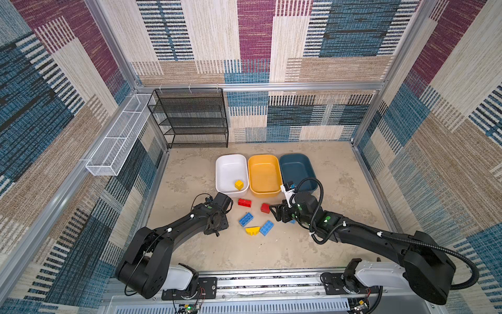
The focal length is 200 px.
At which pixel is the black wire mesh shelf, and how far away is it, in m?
(187, 117), 1.122 m
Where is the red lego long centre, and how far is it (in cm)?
(241, 202), 95.4 cm
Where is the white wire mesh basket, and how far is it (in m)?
(138, 110), 0.912 m
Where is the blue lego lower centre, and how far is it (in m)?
(268, 226), 0.887 m
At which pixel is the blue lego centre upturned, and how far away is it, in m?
(246, 218), 0.908 m
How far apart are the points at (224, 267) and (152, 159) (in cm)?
71.4
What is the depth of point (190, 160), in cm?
116.3
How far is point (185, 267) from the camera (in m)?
0.656
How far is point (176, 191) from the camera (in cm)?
102.3
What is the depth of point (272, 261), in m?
0.810
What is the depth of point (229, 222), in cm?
91.8
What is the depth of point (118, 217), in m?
0.835
